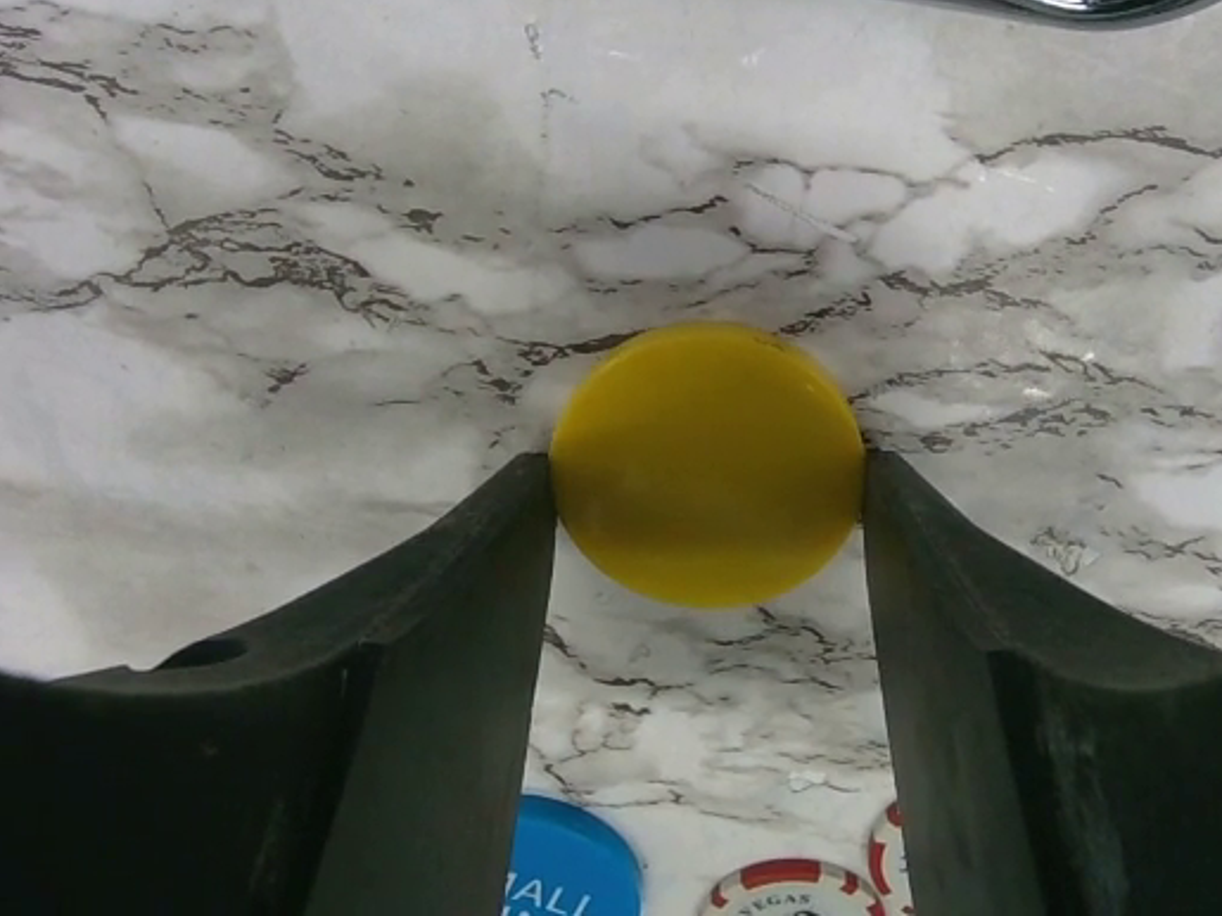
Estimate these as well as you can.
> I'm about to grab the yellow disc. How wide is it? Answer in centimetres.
4.8 cm wide.
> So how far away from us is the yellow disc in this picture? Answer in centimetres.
It's about 14.2 cm away.
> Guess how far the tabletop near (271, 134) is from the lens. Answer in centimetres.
Somewhere near 13.1 cm.
